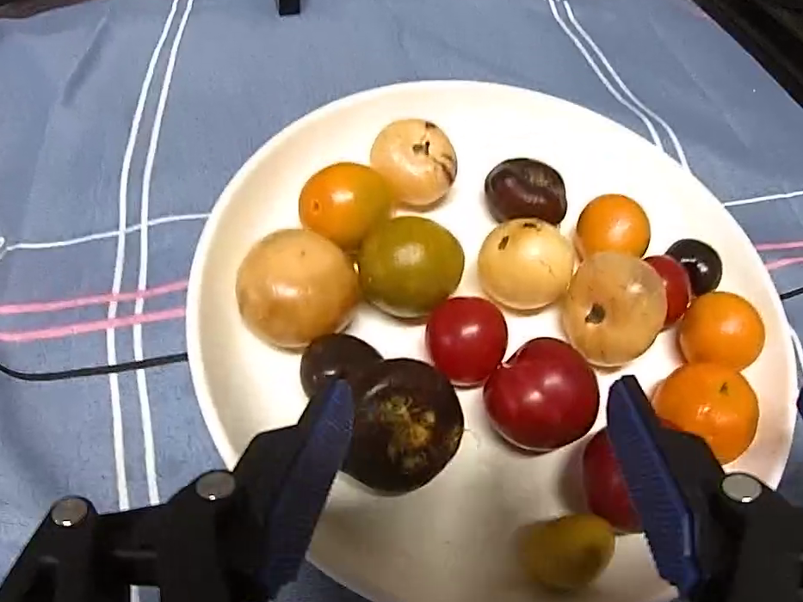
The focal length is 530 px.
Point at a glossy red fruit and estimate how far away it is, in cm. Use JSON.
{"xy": [541, 398], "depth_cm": 16.5}
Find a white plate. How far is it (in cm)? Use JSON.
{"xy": [431, 553], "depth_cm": 15.1}
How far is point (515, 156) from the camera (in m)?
0.277
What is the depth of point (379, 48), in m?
0.337
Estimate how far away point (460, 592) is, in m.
0.135
